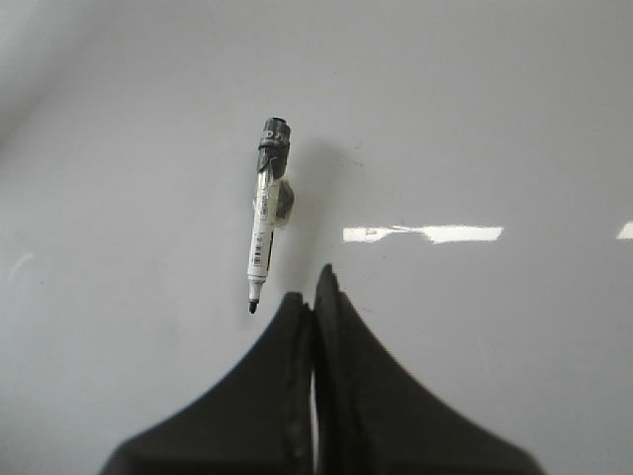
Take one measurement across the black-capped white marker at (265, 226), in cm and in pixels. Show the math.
True span ≈ 13.7 cm
Opposite edges: (256, 310), (277, 117)
Span in the image = sqrt((277 - 256)^2 + (310 - 117)^2) = 194 px
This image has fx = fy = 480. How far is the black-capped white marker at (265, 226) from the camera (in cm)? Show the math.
Distance = focal length * true span / span in the image = 480 * 13.7 / 194 = 33.9 cm
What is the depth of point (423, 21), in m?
0.382
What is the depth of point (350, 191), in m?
0.368
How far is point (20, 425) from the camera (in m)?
0.352
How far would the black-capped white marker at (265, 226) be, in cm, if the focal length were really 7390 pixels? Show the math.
Distance = focal length * true span / span in the image = 7390 * 13.7 / 194 = 521.9 cm
